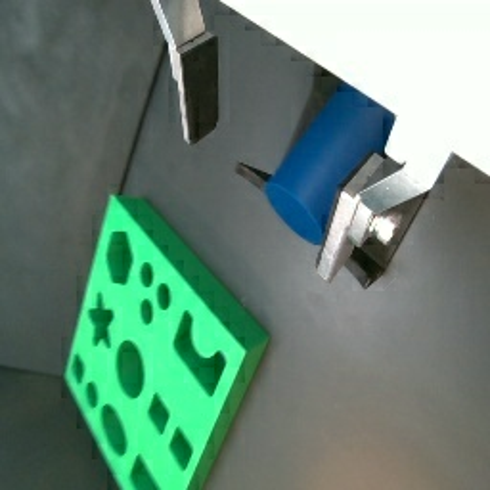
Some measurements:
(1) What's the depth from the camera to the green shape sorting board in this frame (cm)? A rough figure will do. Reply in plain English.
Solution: It's 33 cm away.
